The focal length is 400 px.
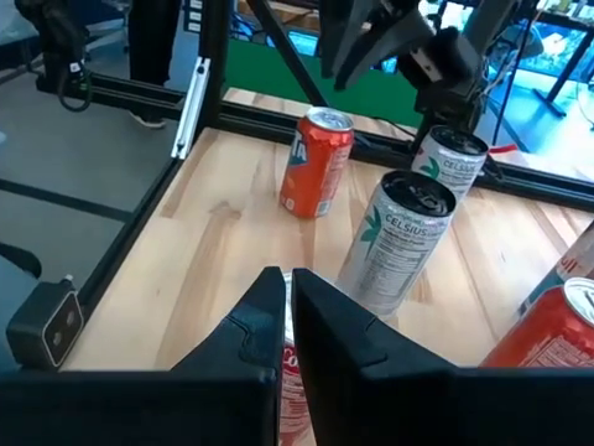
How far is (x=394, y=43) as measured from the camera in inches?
11.52

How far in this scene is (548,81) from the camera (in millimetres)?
4420

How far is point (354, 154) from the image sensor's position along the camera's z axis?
0.654m

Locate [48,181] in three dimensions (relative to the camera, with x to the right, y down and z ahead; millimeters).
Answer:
(-1130, -189, 1725)

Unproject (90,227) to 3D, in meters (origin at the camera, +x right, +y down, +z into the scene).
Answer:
(-0.839, 0.017, 1.562)

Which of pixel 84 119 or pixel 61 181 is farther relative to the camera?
pixel 84 119

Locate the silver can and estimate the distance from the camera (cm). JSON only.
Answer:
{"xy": [401, 242], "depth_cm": 28.8}

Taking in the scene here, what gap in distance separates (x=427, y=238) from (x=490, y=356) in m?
0.143

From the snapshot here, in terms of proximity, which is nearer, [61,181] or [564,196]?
[564,196]

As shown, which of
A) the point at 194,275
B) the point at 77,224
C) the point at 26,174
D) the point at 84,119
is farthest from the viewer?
the point at 84,119

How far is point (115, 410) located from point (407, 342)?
49 mm

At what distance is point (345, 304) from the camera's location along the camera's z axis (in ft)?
0.273

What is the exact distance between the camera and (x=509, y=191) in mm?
678

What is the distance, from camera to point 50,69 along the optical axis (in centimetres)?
60.2

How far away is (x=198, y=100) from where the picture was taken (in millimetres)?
572

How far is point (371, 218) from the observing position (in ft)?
0.984

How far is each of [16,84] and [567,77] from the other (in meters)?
4.853

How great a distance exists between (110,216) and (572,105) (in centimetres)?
456.5
